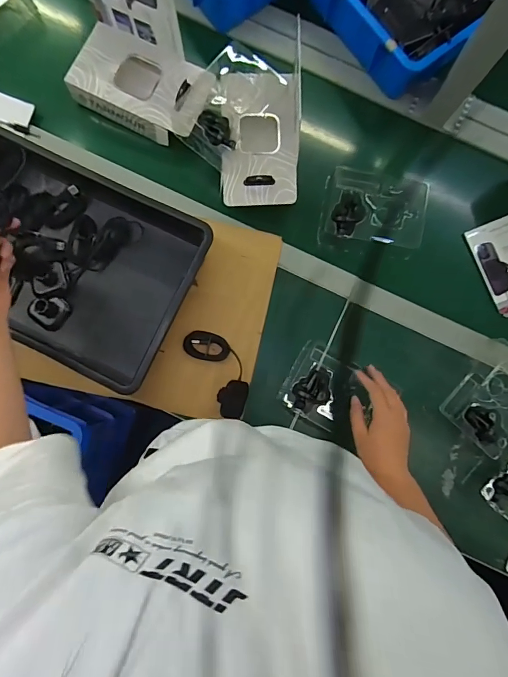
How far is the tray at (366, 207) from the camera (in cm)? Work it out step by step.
Endpoints: (323, 207), (426, 207)
Actual span ~ 17.3 cm
Apparent span = 426 - 323 = 103 px
Focal length ~ 400 px
Distance = focal length * actual span / apparent span = 400 * 17.3 / 103 = 67.2 cm
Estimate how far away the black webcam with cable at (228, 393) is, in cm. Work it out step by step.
Endpoints: (191, 331), (240, 419)
Actual span ~ 16.2 cm
Apparent span = sqrt((240 - 191)**2 + (419 - 331)**2) = 101 px
Distance = focal length * actual span / apparent span = 400 * 16.2 / 101 = 64.2 cm
